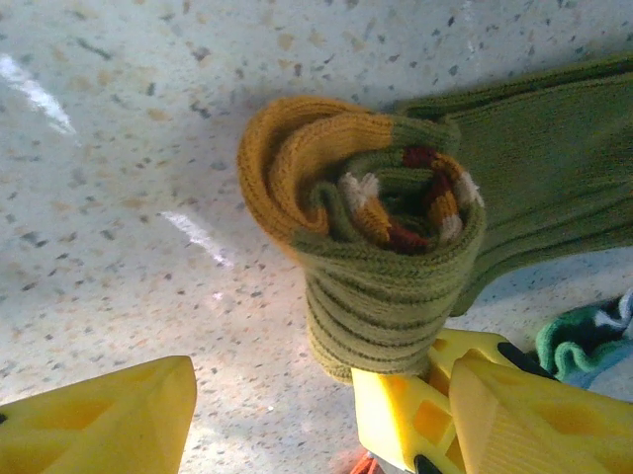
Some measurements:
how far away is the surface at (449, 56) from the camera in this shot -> roughly 0.104 meters
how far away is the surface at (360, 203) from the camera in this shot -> roughly 0.097 meters
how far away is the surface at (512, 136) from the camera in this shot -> roughly 0.119 meters
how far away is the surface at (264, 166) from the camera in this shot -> roughly 0.095 meters
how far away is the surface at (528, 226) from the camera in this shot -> roughly 0.150 meters
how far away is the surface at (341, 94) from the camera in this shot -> roughly 0.101 meters
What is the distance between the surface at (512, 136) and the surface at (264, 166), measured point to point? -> roughly 0.079 meters
